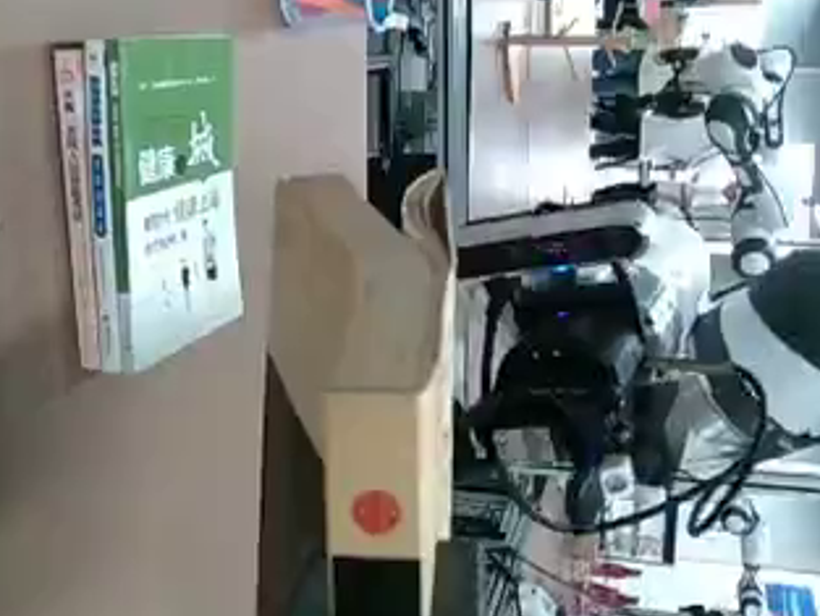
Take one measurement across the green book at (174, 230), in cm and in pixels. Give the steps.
Actual span ~ 23.6 cm
Edge pixels: (166, 38), (180, 350)
Span in pixels = sqrt((180 - 166)**2 + (350 - 38)**2) = 312 px
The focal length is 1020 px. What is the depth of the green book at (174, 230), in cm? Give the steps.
Distance from the camera = focal length * actual span / span in pixels = 1020 * 23.6 / 312 = 77.2 cm
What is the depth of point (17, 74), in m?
0.648
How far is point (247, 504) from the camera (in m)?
1.039
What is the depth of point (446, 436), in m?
0.154
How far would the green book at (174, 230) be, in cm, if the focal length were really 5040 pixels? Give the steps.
Distance from the camera = focal length * actual span / span in pixels = 5040 * 23.6 / 312 = 381.2 cm
